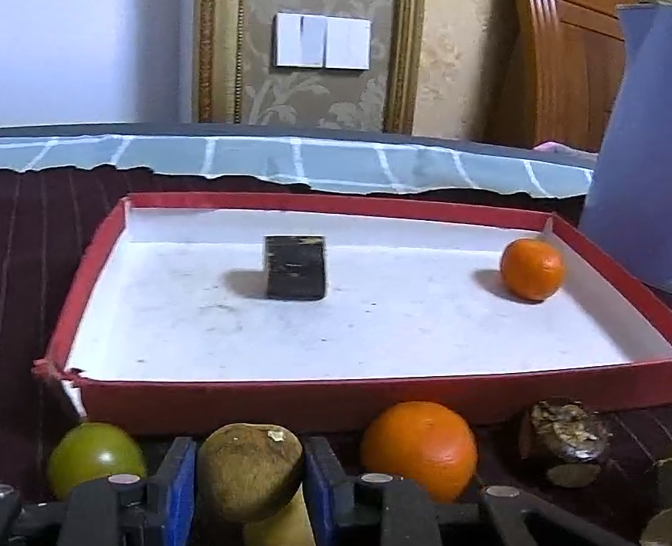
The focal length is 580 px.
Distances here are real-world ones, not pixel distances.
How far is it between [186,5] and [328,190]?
1.814 feet

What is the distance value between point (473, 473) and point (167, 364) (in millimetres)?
144

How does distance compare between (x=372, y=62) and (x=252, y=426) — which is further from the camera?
(x=372, y=62)

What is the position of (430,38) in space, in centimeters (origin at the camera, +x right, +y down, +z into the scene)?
(19.4, -45.6, 106.1)

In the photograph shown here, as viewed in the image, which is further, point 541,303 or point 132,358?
point 541,303

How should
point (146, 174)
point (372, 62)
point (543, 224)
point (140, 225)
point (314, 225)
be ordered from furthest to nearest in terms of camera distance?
point (372, 62)
point (146, 174)
point (543, 224)
point (314, 225)
point (140, 225)

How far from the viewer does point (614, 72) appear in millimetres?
1185

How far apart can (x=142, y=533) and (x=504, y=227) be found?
37.3 centimetres

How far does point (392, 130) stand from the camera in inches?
41.10

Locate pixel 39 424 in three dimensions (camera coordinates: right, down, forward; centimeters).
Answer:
(-12.2, 6.2, 21.2)

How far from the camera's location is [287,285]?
31.7 centimetres

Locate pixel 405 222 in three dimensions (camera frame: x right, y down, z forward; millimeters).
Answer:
(49, -35, 400)

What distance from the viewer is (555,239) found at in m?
0.42

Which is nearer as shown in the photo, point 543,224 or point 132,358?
point 132,358

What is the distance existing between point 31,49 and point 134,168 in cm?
52.5

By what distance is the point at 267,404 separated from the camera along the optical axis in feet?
0.69

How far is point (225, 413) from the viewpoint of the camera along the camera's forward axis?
0.684ft

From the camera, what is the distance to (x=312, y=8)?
88.6 centimetres

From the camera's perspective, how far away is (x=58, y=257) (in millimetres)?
338

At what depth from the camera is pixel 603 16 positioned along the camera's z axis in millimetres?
1144

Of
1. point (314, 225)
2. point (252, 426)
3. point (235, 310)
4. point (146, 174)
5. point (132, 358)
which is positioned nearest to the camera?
point (252, 426)

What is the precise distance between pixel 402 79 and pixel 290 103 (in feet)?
0.71

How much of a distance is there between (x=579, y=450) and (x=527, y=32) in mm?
1041
